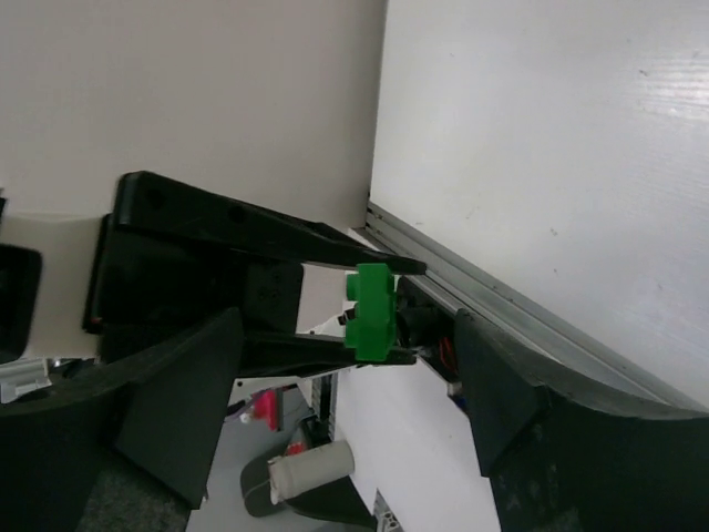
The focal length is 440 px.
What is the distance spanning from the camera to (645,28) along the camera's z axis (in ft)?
1.142

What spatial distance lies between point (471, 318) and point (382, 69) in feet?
2.162

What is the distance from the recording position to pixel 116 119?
61.9 cm

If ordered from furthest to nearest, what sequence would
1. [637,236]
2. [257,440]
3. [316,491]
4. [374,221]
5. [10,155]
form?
1. [257,440]
2. [316,491]
3. [374,221]
4. [10,155]
5. [637,236]

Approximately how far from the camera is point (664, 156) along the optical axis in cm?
34.8

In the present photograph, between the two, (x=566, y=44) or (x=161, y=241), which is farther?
(x=566, y=44)

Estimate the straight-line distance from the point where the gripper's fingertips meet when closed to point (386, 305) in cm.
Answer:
1.4

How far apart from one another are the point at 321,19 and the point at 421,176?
0.304 m

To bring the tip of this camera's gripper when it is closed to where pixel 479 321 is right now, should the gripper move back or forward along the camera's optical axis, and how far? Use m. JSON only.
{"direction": "back", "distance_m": 0.020}

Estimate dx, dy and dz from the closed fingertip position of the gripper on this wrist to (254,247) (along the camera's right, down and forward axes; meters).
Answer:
(-0.040, -0.025, 0.031)

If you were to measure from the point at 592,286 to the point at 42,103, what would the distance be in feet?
2.325

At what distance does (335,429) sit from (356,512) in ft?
2.898

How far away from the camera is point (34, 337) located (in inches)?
6.57

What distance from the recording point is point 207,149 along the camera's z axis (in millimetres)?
692

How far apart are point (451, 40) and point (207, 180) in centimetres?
42.7

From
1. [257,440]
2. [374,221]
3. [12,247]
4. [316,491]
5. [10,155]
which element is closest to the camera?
[12,247]

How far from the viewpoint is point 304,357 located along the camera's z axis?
0.585 ft

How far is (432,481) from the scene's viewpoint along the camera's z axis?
72.3cm

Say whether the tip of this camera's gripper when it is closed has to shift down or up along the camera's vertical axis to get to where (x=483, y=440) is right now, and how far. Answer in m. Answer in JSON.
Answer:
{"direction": "down", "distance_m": 0.027}

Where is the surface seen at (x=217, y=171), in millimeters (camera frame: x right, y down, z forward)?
(-241, -151, 713)

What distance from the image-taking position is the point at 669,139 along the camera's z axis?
1.121 feet

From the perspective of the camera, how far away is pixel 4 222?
0.157 metres

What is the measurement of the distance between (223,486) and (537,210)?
2.926 meters

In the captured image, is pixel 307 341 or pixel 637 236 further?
pixel 637 236

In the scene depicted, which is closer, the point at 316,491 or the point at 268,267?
the point at 268,267

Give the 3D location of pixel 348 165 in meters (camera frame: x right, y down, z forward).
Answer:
(-0.029, -0.180, 0.807)

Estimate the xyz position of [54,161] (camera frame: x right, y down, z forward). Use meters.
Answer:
(-0.435, -0.143, 0.603)
